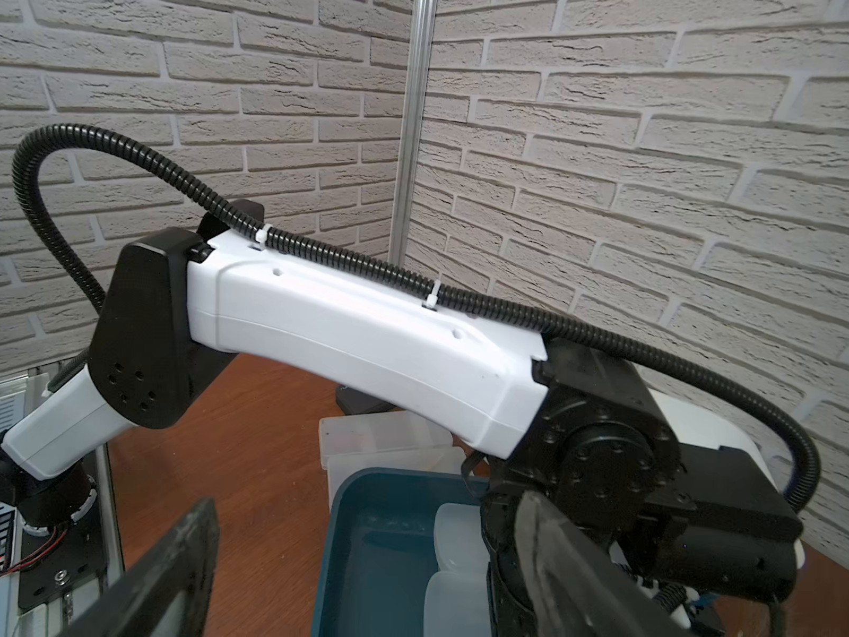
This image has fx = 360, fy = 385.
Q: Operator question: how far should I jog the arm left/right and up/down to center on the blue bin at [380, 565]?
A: right 0.008 meters, down 0.323 meters
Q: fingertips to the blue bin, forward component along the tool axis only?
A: 0.176 meters
